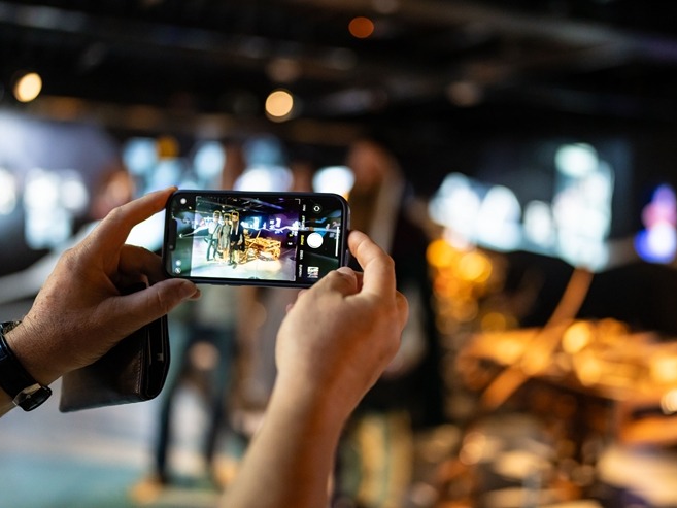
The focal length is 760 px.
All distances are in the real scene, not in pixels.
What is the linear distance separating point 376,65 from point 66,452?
2547 mm

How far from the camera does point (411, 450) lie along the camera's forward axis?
3434 mm

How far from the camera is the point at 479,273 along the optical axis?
6317mm

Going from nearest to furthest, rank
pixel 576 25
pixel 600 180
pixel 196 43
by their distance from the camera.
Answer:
1. pixel 576 25
2. pixel 196 43
3. pixel 600 180

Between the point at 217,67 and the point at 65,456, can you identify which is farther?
the point at 217,67

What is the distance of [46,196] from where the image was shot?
5.40 meters

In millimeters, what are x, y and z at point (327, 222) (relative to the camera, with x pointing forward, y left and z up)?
(824, 12, 35)

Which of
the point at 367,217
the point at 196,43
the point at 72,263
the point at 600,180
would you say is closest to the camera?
the point at 72,263

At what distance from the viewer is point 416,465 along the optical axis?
3.90m

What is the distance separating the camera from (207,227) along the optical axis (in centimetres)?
85

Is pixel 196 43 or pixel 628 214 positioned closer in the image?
pixel 196 43

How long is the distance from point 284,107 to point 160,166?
111 centimetres

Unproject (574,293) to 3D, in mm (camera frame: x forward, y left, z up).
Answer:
(6303, -1963, -326)

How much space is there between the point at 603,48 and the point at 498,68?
2.40 ft

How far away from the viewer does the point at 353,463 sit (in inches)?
119

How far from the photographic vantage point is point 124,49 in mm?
4278

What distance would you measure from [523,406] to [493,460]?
0.54 meters

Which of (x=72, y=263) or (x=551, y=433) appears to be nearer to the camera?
(x=72, y=263)

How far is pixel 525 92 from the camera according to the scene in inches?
197

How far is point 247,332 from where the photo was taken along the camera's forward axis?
11.9ft

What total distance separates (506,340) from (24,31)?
9.91ft

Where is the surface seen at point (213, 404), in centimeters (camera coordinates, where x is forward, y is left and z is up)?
(356, 58, -70)

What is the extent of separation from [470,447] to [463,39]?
86.3 inches
